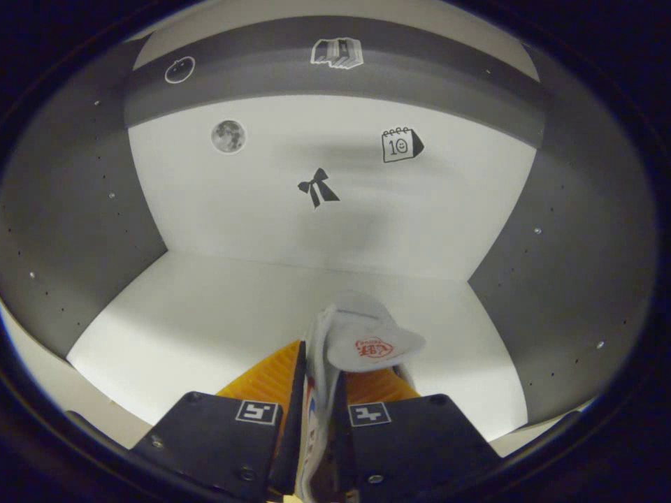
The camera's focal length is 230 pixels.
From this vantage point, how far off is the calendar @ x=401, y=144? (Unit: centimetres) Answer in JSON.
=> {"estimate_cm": 18.6}
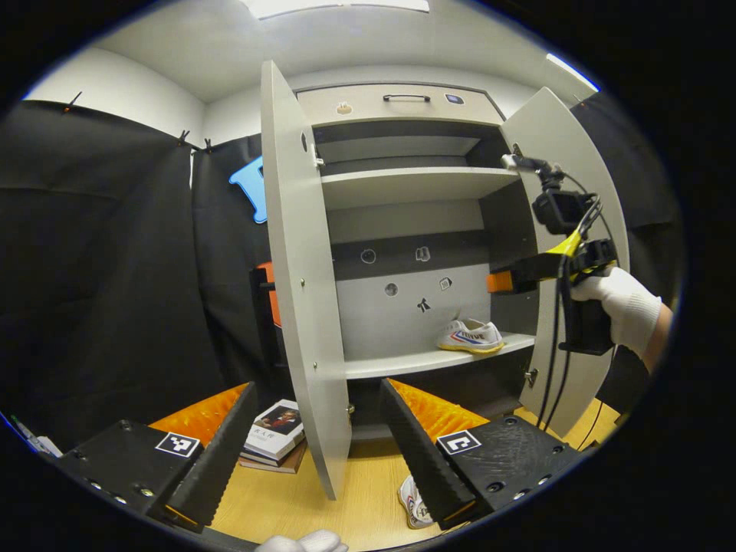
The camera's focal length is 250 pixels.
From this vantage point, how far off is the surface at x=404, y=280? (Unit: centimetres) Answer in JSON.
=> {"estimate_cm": 69.6}
